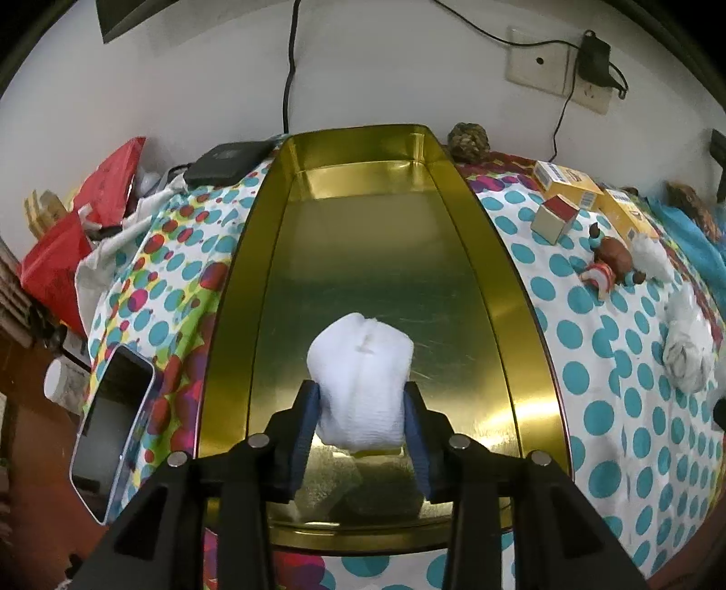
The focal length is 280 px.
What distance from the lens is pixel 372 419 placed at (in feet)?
0.339

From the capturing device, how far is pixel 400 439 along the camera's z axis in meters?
0.104

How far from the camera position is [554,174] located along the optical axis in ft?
0.749

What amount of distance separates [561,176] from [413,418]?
31.8 centimetres

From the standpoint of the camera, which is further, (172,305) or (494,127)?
(494,127)

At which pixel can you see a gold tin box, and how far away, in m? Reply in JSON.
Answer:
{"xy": [481, 254], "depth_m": 0.170}

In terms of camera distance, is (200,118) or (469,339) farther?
(200,118)

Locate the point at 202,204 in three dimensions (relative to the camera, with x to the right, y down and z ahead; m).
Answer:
(-0.189, -0.131, 0.281)

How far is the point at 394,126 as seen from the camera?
0.807 ft

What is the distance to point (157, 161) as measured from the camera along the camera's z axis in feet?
1.211

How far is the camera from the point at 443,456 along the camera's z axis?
70 millimetres

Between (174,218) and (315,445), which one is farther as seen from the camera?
(174,218)

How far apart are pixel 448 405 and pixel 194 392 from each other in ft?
0.529

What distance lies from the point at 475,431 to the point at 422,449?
0.253 ft

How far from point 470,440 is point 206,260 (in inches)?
9.71

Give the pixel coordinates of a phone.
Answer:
(114, 427)

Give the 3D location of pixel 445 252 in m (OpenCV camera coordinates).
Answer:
(0.067, -0.047, 0.204)

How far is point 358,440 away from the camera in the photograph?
10.5 centimetres

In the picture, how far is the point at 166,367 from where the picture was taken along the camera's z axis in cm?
16.5
